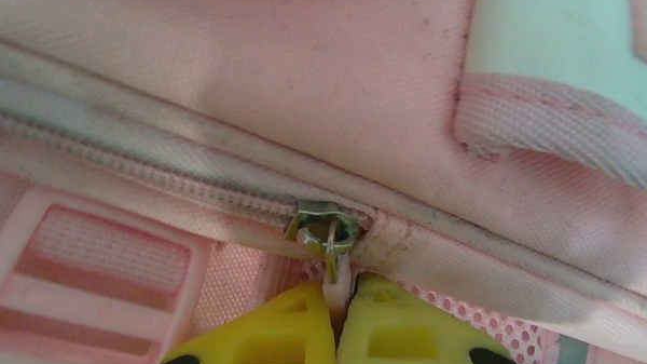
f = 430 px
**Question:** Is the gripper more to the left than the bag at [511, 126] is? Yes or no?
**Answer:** yes

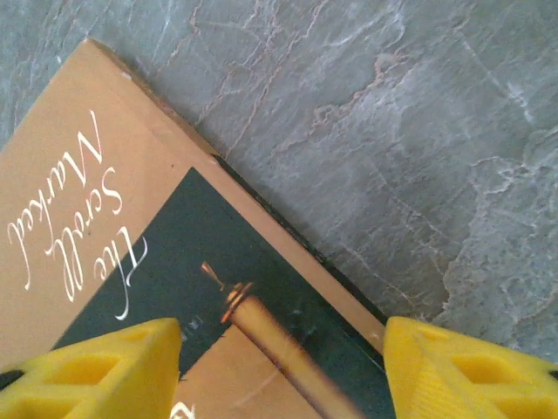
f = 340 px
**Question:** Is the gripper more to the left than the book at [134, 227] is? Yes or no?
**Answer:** no

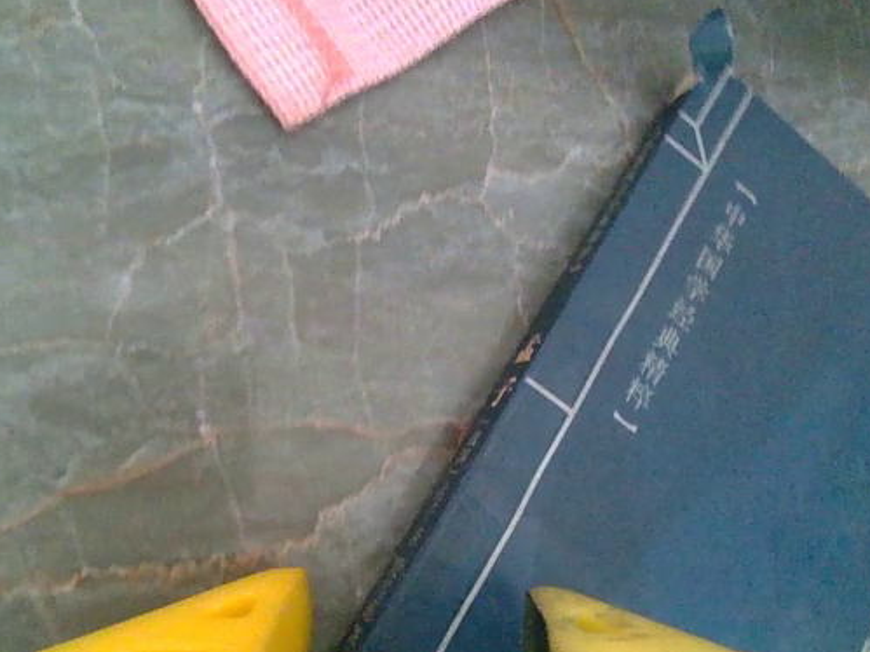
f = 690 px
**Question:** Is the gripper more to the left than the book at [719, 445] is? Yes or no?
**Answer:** yes

